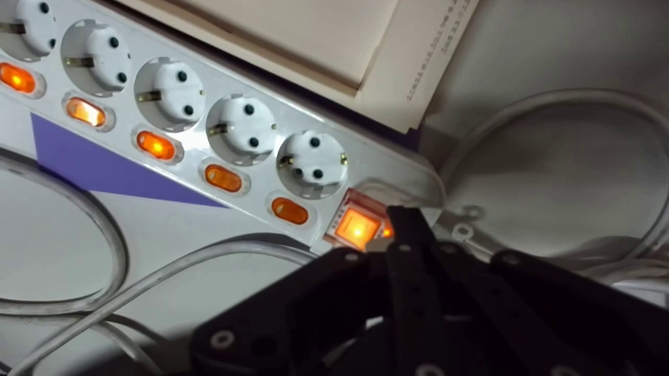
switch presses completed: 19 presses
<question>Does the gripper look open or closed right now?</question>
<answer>It looks closed.</answer>
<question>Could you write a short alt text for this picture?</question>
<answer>A black robot gripper reaches toward the glowing main switch of a white power strip, with pale cables around it.</answer>
<question>Find the depth of the large square switch seen at <358, 229>. (in centimeters) Leave out the unit.</question>
<answer>21.7</answer>
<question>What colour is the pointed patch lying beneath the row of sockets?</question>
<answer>The pointed patch is purple.</answer>
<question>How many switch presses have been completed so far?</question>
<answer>So far, 19 presses have been completed.</answer>
